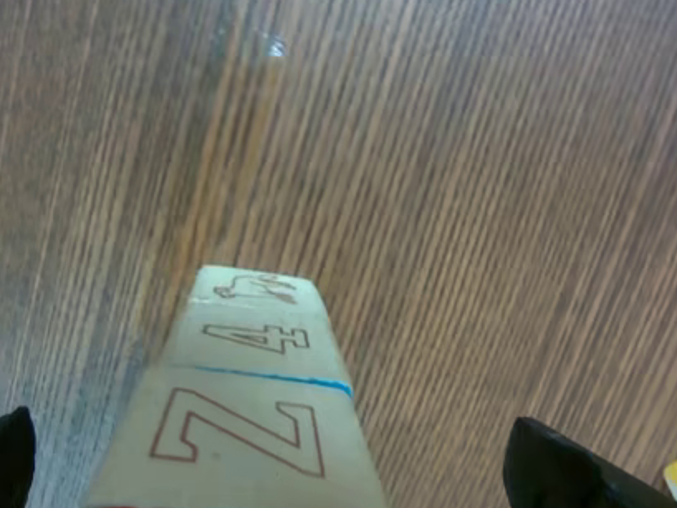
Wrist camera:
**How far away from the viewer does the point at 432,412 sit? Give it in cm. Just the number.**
15.2

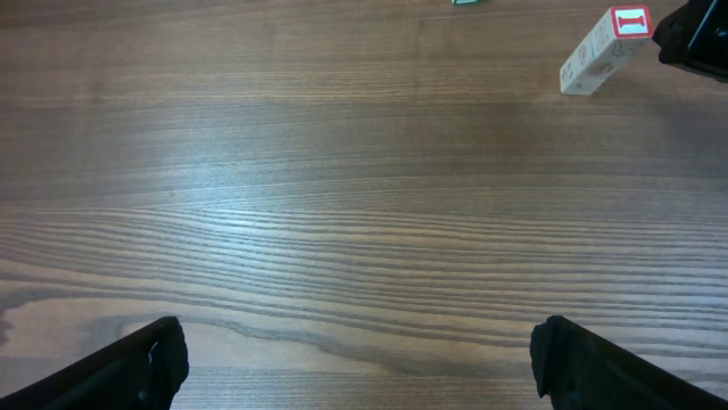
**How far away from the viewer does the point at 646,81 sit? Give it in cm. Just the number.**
37.6

